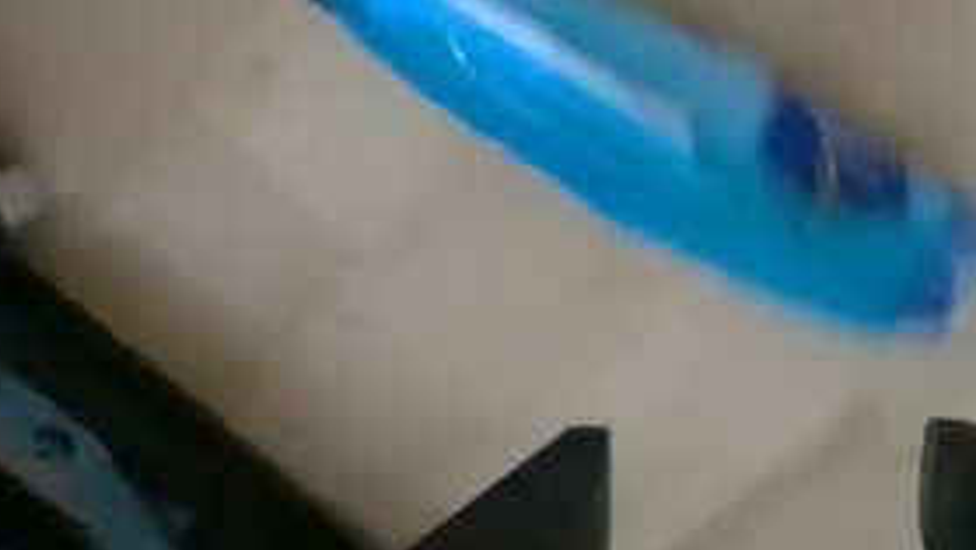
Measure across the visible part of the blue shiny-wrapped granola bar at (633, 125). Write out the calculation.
Real size ≈ 3.6 cm
Edges: (591, 209), (681, 30)
Size in the image = √((681 − 591)² + (209 − 30)²) = 200 px
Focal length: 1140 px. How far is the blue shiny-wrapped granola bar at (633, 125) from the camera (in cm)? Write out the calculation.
Depth = focal length × real size / size in the image = 1140 × 3.6 / 200 = 20.5 cm
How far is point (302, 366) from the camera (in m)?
0.250
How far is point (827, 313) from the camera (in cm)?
20.7
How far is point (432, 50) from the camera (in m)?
0.195
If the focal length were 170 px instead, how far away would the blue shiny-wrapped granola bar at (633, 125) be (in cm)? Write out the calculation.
Depth = focal length × real size / size in the image = 170 × 3.6 / 200 = 3.1 cm
